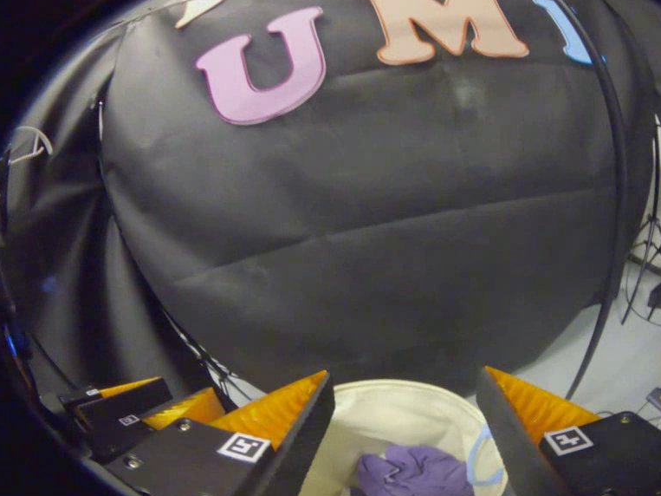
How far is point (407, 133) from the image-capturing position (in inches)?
18.89

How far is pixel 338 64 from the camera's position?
444mm

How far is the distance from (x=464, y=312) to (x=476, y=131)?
0.486 m

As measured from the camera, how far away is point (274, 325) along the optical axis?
680mm

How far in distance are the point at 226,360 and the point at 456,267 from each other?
0.650m

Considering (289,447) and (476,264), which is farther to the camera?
(476,264)

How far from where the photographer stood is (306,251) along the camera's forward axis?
1.984 ft

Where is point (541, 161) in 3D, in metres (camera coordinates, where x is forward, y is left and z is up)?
(0.429, -0.422, 0.219)

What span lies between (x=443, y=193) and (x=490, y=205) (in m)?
0.107

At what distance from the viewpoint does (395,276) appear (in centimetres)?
59.4

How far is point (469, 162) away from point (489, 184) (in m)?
0.065

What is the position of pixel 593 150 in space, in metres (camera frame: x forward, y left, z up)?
(0.373, -0.560, 0.273)

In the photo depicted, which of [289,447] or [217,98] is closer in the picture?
[289,447]

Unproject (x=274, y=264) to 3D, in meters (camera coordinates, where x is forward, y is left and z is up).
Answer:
(0.625, 0.130, -0.042)

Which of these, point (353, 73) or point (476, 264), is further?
point (476, 264)

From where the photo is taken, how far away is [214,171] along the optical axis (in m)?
0.533

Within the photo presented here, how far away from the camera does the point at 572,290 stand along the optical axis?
22.39 inches

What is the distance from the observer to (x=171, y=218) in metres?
0.529

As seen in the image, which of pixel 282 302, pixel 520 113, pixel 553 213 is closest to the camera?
pixel 520 113

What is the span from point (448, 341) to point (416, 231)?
0.375 m

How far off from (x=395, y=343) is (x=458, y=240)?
0.349 meters

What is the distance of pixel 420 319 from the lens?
633 millimetres

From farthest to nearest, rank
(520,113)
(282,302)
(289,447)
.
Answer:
(282,302)
(520,113)
(289,447)
